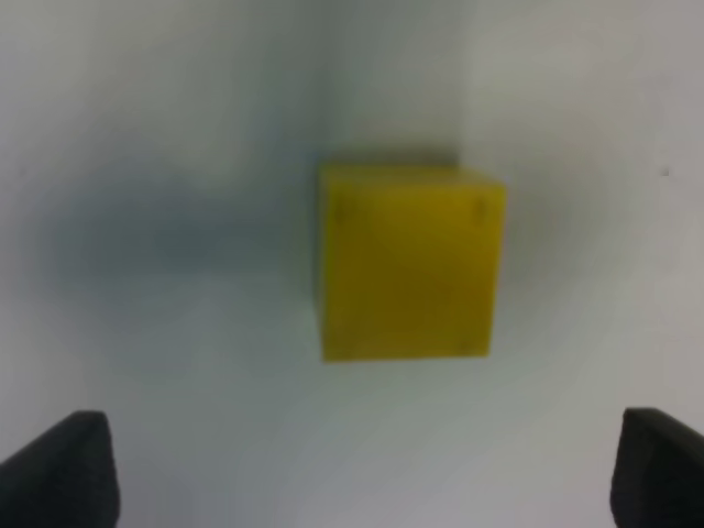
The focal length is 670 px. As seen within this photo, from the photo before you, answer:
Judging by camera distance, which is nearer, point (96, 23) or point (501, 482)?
point (96, 23)

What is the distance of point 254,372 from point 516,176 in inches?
3.81

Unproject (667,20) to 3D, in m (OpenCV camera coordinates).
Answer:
(0.086, -0.065, 0.183)

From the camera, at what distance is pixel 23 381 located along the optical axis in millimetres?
198

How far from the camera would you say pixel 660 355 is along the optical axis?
0.210 metres

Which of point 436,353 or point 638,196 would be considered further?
point 638,196

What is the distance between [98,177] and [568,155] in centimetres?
13.2

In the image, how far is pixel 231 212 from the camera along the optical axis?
190mm

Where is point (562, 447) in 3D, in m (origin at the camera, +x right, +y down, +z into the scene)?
(0.068, 0.060, 0.216)

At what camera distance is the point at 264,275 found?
0.641 ft

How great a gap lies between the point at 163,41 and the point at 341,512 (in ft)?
0.496

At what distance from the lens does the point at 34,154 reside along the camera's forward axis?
18.3 cm

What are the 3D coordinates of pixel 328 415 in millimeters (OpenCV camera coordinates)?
(-7, 48, 208)

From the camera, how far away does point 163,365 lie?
200mm

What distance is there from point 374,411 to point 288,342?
0.115 ft

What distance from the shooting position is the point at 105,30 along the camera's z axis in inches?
6.95

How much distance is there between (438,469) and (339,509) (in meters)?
0.034

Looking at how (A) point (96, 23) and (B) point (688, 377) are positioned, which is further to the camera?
(B) point (688, 377)

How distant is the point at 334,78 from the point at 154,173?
2.22 inches

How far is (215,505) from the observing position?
21.2 cm

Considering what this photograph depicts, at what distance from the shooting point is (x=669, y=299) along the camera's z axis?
20.6cm
